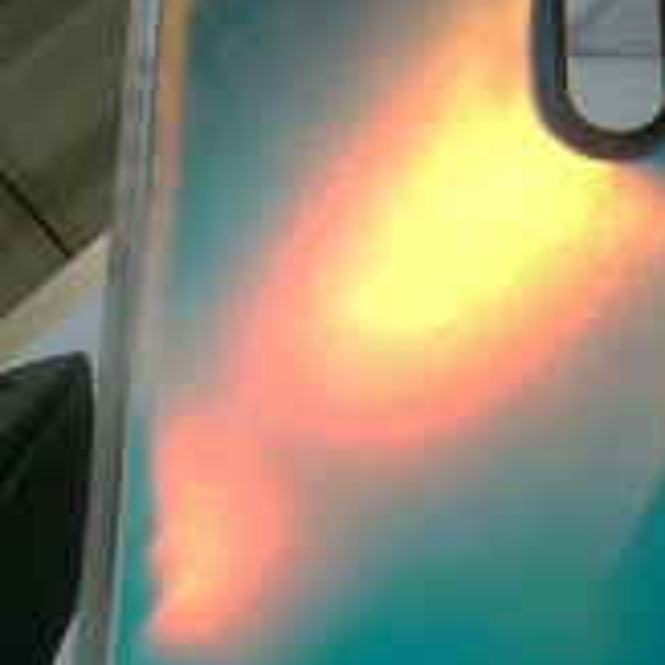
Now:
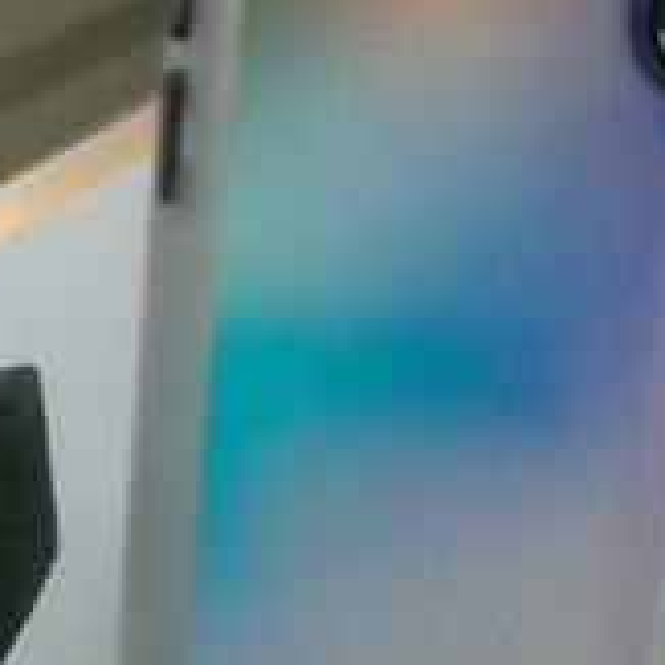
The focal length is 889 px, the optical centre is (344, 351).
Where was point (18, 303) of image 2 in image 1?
hidden
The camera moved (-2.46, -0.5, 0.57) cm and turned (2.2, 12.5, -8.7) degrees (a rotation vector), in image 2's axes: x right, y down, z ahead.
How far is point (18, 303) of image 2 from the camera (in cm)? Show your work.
Match in image 1: hidden, so can't triangulate
Depth ≈ 32.2 cm
